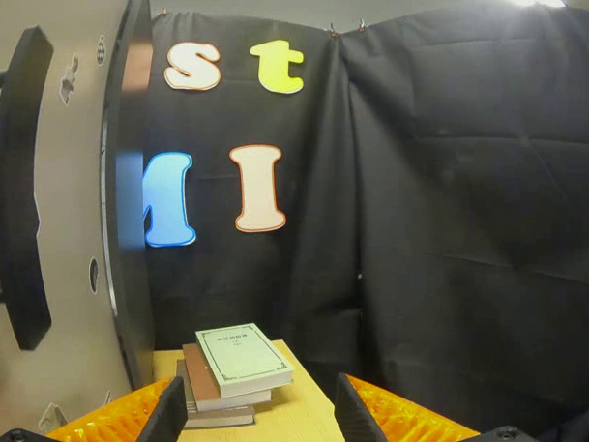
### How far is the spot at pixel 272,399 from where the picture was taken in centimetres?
approx. 55.7 centimeters

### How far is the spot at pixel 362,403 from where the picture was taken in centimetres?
approx. 10.6 centimeters

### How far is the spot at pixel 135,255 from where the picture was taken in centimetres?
approx. 47.2 centimeters

